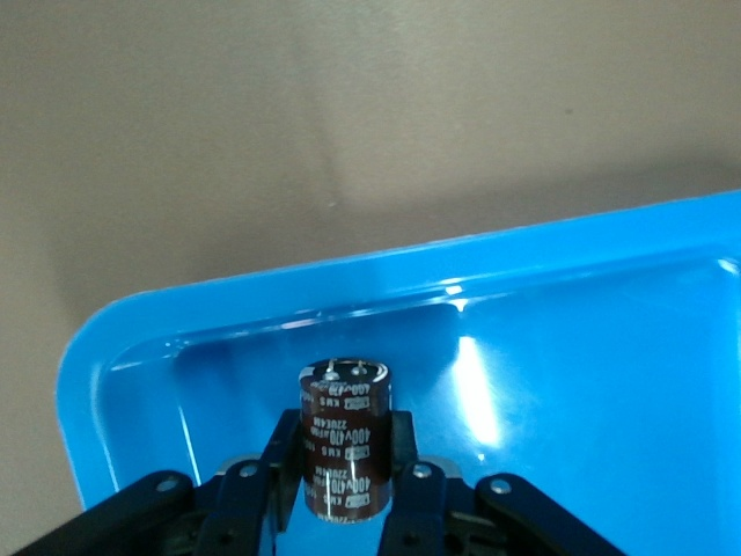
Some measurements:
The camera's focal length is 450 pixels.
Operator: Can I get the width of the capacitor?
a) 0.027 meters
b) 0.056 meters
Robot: a)
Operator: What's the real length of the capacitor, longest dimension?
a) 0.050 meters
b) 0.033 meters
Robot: a)
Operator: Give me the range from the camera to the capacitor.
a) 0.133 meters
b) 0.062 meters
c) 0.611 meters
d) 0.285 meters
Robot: a)
